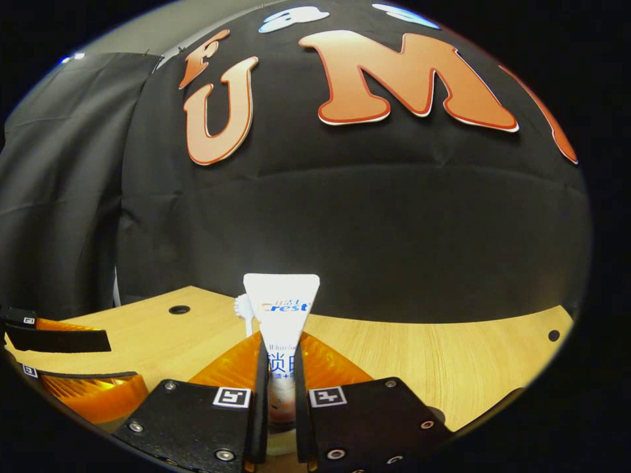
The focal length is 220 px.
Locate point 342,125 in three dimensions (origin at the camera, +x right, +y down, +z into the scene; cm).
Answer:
(5.0, -19.4, 28.3)

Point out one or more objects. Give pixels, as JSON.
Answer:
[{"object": "tube", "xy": [282, 309]}]

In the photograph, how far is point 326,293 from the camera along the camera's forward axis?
36.4 centimetres

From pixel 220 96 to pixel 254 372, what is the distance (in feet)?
1.925

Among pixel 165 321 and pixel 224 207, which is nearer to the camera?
pixel 165 321

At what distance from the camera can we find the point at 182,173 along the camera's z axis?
0.471m

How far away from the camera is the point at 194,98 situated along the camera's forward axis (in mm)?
408

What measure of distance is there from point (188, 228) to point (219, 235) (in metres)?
0.139

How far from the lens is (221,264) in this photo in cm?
46.2

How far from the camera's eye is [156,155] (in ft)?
1.594

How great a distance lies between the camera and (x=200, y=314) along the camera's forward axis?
0.364m

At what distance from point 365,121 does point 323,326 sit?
0.381 m

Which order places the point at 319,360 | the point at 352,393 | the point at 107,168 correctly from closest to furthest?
the point at 352,393 < the point at 319,360 < the point at 107,168

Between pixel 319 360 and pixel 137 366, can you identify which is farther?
pixel 137 366

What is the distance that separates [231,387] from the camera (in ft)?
0.215

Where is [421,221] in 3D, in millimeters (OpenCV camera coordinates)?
(153, -24, 274)

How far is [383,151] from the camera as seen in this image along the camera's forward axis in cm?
27.1

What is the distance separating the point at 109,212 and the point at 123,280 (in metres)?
0.298
